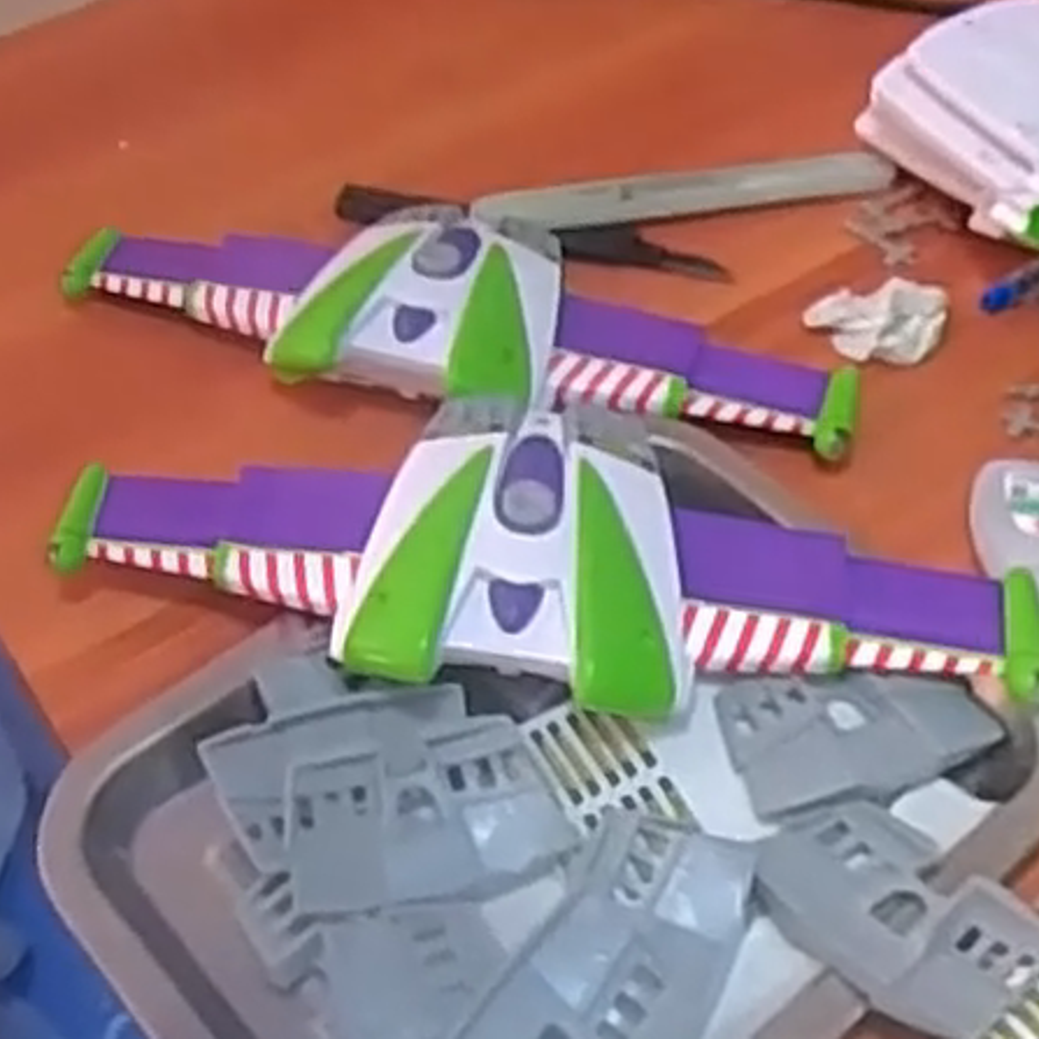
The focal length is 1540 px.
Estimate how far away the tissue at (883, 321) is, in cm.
55.9
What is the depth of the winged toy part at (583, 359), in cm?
55.5
